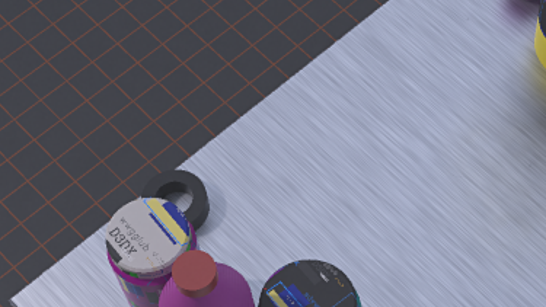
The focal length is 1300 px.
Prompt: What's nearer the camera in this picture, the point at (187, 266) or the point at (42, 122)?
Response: the point at (187, 266)

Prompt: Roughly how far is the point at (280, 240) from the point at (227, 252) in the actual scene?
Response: 4.5 cm

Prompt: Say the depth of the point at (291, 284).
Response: 94.6 cm

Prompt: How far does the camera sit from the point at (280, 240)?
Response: 111.1 cm

